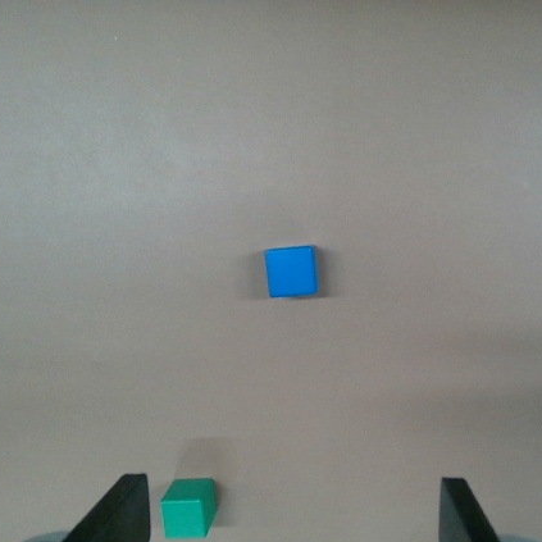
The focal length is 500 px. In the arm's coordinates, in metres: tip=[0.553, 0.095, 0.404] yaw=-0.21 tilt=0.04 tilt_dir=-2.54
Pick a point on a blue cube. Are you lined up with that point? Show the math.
Blue cube: pixel (291, 271)
Going straight down, the gripper lands at: (329, 309)
Error right in the image ≈ -0.038 m
Error up in the image ≈ 0.048 m
Image right, in the arm's axes = (cos(yaw), sin(yaw)) = (cos(-0.21), sin(-0.21)) = (0.978, -0.208)
Image up, in the arm's axes = (-sin(yaw), cos(yaw)) = (0.208, 0.978)
Move = error right * image right + error up * image up = -0.038 * (0.978, -0.208) + 0.048 * (0.208, 0.978) = (-0.027, 0.055) m
Target = tip + move = (0.553, 0.095) + (-0.027, 0.055) = (0.526, 0.150) m
Distance to move = sqrt((-0.027)^2 + 0.055^2) = 0.061 m
Lined up (within 0.02 m)? 0.061 >= 0.02, so no
